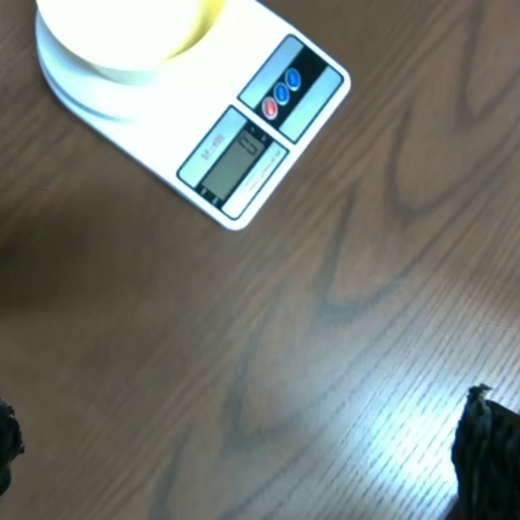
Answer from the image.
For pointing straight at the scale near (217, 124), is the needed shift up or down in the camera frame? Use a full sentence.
To point right at the scale, the image-frame shift for the gripper is up.

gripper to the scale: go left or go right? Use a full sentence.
Relative to my fingers, the scale is on my left.

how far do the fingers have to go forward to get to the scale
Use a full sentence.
The axial distance from the jaws to the scale is 27.7 centimetres.

